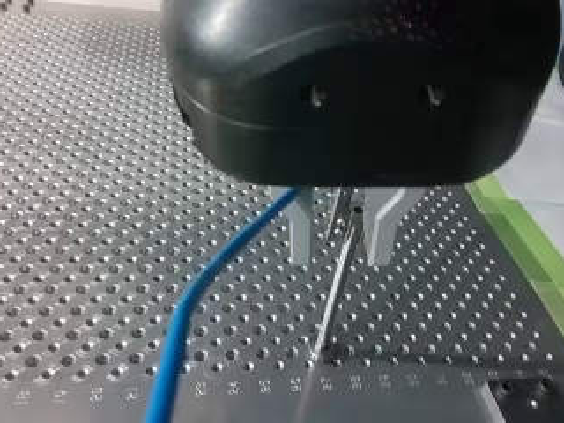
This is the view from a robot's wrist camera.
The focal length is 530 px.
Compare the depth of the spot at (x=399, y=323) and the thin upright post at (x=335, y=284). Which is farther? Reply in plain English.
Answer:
In this photo, of the spot at (x=399, y=323) and the thin upright post at (x=335, y=284), the more distant one is the spot at (x=399, y=323).
